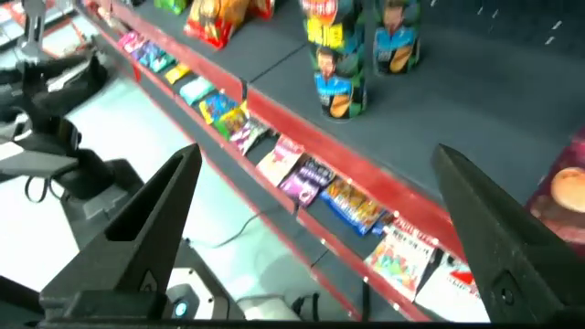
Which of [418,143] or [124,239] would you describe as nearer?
[124,239]

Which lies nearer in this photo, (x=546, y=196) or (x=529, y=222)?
(x=529, y=222)

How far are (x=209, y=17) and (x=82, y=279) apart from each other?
0.649m

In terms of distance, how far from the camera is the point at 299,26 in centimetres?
61.0

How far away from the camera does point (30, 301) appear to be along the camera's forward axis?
0.271 meters

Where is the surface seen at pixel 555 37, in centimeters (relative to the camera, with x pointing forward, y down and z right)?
(38.8, -16.7, 35.1)

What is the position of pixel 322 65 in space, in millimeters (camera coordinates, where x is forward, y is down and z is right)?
(334, -111, 38)

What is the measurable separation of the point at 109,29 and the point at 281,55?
1.831 m

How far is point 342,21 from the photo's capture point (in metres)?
0.288

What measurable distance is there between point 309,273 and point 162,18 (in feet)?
3.366

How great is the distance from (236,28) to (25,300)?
0.597 metres

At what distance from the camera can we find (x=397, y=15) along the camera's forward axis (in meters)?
0.363

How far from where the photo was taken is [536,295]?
6.6cm

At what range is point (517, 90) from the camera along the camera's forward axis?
0.370 meters

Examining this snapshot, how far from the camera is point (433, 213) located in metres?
0.299

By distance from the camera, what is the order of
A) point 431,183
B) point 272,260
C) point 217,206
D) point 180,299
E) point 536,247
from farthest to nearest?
point 217,206 > point 272,260 > point 180,299 > point 431,183 > point 536,247

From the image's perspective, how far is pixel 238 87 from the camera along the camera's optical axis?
1.760ft

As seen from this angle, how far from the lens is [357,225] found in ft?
2.373

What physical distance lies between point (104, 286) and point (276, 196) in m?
0.849

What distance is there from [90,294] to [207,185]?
64.44 inches

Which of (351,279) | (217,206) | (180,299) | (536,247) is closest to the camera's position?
(536,247)

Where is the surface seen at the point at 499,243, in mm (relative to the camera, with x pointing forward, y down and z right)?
(79, 21, 56)

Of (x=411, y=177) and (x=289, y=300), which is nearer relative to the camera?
(x=411, y=177)
